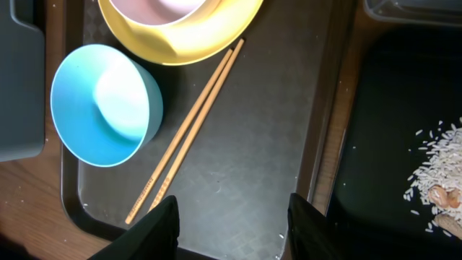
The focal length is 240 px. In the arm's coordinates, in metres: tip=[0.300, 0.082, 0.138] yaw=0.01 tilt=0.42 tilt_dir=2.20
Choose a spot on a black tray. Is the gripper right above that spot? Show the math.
Black tray: pixel (409, 86)
Spot straight below the gripper: (266, 150)
Gap right in the image ~ 0.121 m
Gap up in the image ~ 0.063 m
Image right, in the arm's axes = (cos(yaw), sin(yaw)) = (cos(0.01), sin(0.01)) = (1.000, 0.010)
Image up, in the arm's axes = (-sin(yaw), cos(yaw)) = (-0.010, 1.000)
Move = gap right * image right + gap up * image up = 0.121 * (1.000, 0.010) + 0.063 * (-0.010, 1.000) = (0.120, 0.064) m
Target = tip + move = (0.300, 0.082) + (0.120, 0.064) = (0.420, 0.146) m
Length of the move = sqrt(0.120**2 + 0.064**2) = 0.136 m
Lined up (within 0.02 m)? 0.136 >= 0.02, so no
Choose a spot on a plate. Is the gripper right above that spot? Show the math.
Plate: pixel (178, 44)
Spot straight below the gripper: (266, 150)
Gap right in the image ~ -0.094 m
Gap up in the image ~ 0.110 m
Image right, in the arm's axes = (cos(yaw), sin(yaw)) = (cos(0.01), sin(0.01)) = (1.000, 0.010)
Image up, in the arm's axes = (-sin(yaw), cos(yaw)) = (-0.010, 1.000)
Move = gap right * image right + gap up * image up = -0.094 * (1.000, 0.010) + 0.110 * (-0.010, 1.000) = (-0.095, 0.109) m
Target = tip + move = (0.300, 0.082) + (-0.095, 0.109) = (0.205, 0.191) m
Length of the move = sqrt((-0.095)**2 + 0.109**2) = 0.145 m
Lined up (within 0.02 m)? 0.145 >= 0.02, so no
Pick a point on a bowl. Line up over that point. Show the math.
Bowl: pixel (151, 13)
Spot straight below the gripper: (266, 150)
Gap right in the image ~ -0.117 m
Gap up in the image ~ 0.138 m
Image right, in the arm's axes = (cos(yaw), sin(yaw)) = (cos(0.01), sin(0.01)) = (1.000, 0.010)
Image up, in the arm's axes = (-sin(yaw), cos(yaw)) = (-0.010, 1.000)
Move = gap right * image right + gap up * image up = -0.117 * (1.000, 0.010) + 0.138 * (-0.010, 1.000) = (-0.118, 0.137) m
Target = tip + move = (0.300, 0.082) + (-0.118, 0.137) = (0.182, 0.219) m
Length of the move = sqrt((-0.118)**2 + 0.137**2) = 0.181 m
Lined up before the move (within 0.02 m)? 0.181 >= 0.02, so no
